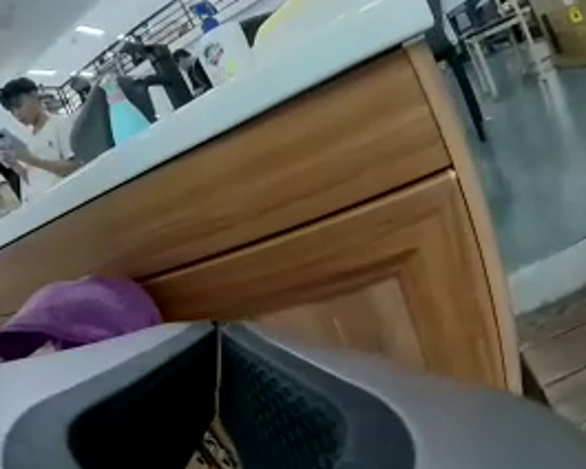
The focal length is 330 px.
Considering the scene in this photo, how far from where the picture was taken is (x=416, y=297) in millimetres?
220

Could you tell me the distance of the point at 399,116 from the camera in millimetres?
177

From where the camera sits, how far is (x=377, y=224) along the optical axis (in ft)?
0.660

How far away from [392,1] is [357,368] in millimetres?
165

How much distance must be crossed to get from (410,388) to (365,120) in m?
0.143

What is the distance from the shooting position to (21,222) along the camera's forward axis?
9.68 inches

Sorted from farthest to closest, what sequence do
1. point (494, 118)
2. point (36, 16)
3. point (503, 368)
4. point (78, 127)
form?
point (36, 16), point (494, 118), point (78, 127), point (503, 368)

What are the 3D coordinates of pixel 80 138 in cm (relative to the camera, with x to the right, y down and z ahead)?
(-65.5, -28.3, 87.0)

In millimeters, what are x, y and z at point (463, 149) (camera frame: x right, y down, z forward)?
(96, -44, 178)

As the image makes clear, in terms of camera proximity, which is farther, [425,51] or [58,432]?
[425,51]

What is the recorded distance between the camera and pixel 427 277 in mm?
211

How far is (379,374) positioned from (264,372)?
0.030m

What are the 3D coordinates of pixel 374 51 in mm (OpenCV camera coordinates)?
(46, -92, 158)

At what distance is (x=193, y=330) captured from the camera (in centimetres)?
10.2

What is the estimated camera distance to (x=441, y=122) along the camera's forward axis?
0.174 m

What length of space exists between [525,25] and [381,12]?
7.113 feet

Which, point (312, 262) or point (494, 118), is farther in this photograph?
point (494, 118)

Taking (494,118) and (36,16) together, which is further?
(36,16)

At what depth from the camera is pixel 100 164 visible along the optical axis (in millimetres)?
209

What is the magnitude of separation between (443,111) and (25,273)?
375 mm

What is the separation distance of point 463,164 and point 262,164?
0.381ft

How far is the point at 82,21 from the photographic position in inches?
175.16

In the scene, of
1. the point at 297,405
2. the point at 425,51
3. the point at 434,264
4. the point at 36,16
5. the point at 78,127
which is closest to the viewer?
the point at 297,405
